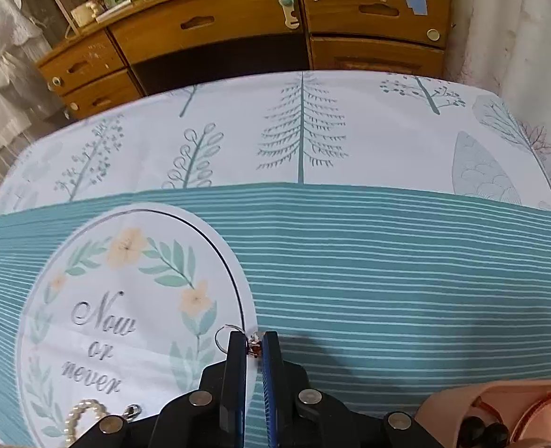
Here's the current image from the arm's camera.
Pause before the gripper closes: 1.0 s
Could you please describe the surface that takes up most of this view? It is a flat surface covered in a teal striped and white pattern with printed leaves.
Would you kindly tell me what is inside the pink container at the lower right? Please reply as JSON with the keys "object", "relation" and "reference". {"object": "dark rounded objects", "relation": "in", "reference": "pink container"}
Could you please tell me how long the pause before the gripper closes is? The pause before the gripper closes is 1.0 s.
Can you tell if the teal striped cloth at <403, 277> is closer to the camera than the pink tray at <445, 400>? (yes/no) no
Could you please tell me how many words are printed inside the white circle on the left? Three words
